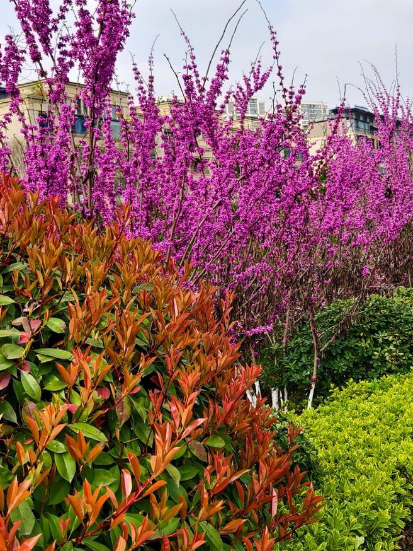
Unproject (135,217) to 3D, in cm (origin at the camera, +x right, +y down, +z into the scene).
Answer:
(-47, -39, 427)

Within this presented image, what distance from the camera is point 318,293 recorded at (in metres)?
5.57

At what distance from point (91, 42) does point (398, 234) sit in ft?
16.0

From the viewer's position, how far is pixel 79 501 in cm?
126

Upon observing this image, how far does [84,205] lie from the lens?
3812mm

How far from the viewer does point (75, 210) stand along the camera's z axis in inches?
136

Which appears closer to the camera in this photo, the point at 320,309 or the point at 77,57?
the point at 77,57

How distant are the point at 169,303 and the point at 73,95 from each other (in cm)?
233

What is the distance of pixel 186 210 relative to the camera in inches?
182

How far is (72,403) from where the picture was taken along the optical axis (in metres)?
1.46

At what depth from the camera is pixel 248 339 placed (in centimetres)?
512

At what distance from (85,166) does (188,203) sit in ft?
3.14

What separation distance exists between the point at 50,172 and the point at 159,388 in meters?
2.31

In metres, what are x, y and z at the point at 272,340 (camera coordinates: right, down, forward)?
(0.57, 0.55, 5.36)

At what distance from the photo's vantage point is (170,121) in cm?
452

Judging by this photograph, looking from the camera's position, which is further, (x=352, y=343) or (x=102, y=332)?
(x=352, y=343)

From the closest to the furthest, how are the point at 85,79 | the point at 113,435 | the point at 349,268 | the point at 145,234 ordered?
the point at 113,435, the point at 85,79, the point at 145,234, the point at 349,268

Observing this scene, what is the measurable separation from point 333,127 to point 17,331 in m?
4.64

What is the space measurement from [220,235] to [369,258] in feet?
7.62

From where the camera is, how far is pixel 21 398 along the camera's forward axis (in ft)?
4.91

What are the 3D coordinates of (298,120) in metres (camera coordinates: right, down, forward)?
(0.71, -1.20, 4.81)

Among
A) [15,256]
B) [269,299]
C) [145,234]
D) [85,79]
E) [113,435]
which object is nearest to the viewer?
[113,435]
